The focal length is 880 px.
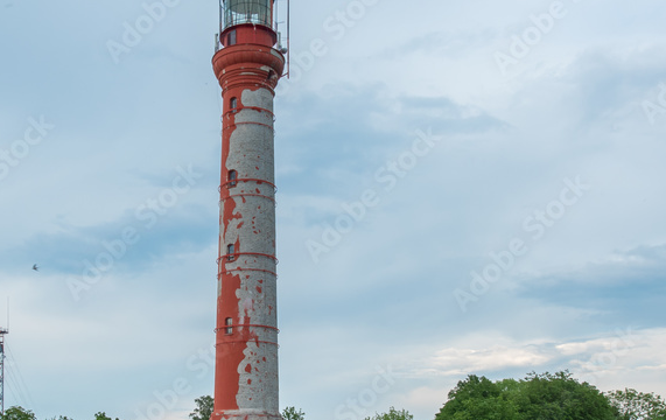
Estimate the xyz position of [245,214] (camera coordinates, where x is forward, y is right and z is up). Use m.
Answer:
(41.82, -4.19, -0.18)

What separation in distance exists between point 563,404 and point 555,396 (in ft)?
4.66

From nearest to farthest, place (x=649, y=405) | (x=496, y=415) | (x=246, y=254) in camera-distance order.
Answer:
(x=246, y=254) < (x=496, y=415) < (x=649, y=405)

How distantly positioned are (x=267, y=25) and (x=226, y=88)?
4.24 m

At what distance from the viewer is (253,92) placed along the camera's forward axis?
143 feet

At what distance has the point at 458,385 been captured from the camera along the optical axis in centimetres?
6185

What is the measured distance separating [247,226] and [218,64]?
888 centimetres

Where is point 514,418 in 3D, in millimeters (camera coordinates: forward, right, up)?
(53077, 10560, -12192)

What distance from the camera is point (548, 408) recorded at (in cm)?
5544

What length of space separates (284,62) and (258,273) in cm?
1155

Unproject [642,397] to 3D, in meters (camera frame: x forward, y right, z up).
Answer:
(73.63, 24.58, -14.98)

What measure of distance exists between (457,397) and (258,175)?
24.1 meters

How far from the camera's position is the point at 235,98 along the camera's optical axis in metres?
43.6

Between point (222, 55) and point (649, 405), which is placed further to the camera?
point (649, 405)

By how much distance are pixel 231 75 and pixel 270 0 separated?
5.48m

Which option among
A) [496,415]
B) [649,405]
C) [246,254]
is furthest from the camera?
[649,405]

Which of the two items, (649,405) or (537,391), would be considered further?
(649,405)

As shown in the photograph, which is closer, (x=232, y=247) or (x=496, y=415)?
(x=232, y=247)

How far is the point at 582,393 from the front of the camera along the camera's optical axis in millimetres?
56756

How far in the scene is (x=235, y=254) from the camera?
41.6m

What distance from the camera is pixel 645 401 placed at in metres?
73.1

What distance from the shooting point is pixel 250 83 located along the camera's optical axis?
43.5 m

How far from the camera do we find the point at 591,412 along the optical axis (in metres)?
56.5
